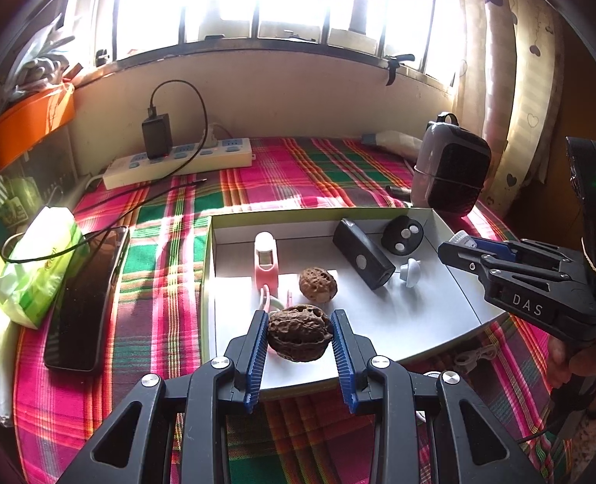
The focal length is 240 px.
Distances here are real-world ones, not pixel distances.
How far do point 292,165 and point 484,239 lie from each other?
0.974 ft

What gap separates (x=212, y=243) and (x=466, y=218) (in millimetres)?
377

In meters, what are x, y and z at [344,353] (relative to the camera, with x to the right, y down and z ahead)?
(0.018, 0.042, 0.083)

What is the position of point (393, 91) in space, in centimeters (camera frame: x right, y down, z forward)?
(22.5, -36.1, 45.0)

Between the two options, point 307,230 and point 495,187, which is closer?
point 307,230

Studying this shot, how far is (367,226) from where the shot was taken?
9.49 inches

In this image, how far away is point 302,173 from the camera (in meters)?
0.352

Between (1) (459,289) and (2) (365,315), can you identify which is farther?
(1) (459,289)

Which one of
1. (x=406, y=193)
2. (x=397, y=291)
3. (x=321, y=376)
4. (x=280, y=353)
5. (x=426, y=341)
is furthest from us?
(x=406, y=193)

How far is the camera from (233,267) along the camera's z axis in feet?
0.650

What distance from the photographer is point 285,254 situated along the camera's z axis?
0.706 feet

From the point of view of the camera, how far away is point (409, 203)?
12.43 inches

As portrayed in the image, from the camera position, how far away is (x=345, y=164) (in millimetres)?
398

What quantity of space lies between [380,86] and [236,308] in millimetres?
543

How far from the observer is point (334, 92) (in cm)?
43.1

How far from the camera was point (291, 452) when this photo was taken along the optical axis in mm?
99

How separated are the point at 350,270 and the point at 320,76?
41.2 centimetres

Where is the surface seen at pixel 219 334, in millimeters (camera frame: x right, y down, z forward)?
(-55, 64, 151)

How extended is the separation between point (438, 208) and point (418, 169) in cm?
6.1

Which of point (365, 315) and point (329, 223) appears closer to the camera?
point (365, 315)

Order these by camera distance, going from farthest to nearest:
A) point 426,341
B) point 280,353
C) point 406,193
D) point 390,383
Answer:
point 406,193, point 426,341, point 280,353, point 390,383

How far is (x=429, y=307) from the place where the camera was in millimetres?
186

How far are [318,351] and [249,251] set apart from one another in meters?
0.133
